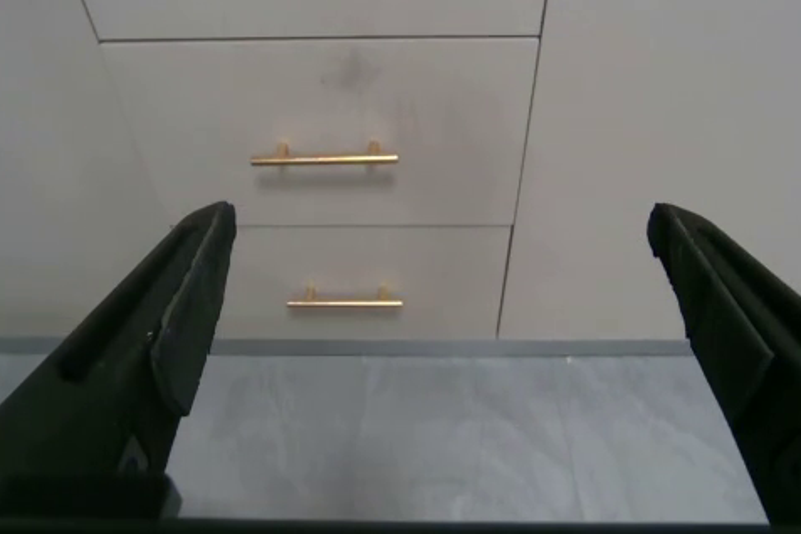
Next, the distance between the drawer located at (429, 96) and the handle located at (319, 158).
About 13.2 cm.
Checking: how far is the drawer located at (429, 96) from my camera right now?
About 54.1 cm.
